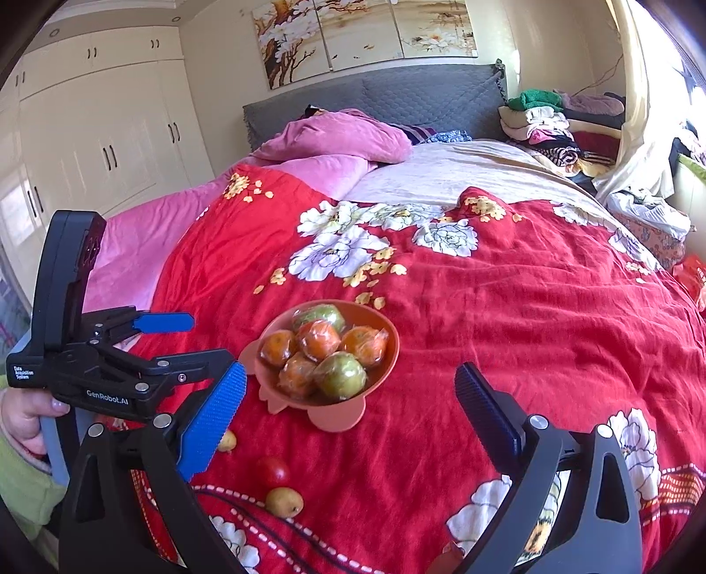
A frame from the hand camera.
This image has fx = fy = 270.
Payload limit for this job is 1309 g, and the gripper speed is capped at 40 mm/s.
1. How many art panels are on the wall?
three panels
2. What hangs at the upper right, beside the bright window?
curtain
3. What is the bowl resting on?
the red floral bedding
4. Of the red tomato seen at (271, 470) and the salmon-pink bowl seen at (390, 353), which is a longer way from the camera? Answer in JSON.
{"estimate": "salmon-pink bowl"}
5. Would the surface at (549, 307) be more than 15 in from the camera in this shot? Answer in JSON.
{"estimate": false}
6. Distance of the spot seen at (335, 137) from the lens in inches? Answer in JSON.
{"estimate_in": 33.3}
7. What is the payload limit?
1309 g
